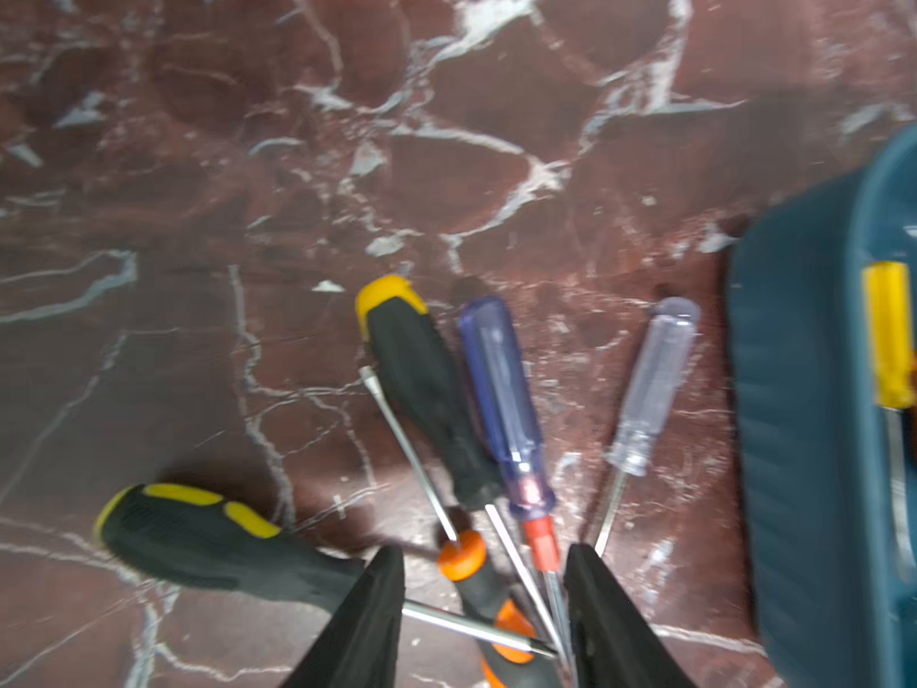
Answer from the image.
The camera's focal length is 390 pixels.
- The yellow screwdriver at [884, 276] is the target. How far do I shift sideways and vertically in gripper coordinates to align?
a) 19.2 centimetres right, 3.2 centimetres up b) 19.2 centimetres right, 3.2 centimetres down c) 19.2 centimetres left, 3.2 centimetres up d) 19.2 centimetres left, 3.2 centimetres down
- a) 19.2 centimetres right, 3.2 centimetres up
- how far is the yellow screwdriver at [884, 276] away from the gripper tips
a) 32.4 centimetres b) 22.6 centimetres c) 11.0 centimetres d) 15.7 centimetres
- b) 22.6 centimetres
